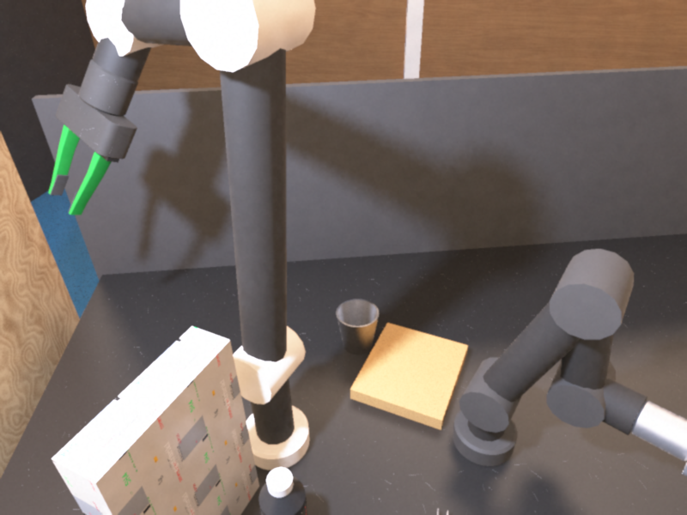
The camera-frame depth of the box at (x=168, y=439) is 0.49 m.
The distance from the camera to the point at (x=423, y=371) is 0.85 m.
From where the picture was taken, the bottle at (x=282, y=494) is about 0.58 m away.
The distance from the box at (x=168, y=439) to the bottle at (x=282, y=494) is 0.17 m.
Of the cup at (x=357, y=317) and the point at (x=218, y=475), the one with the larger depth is the cup at (x=357, y=317).
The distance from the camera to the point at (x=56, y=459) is 0.43 m.
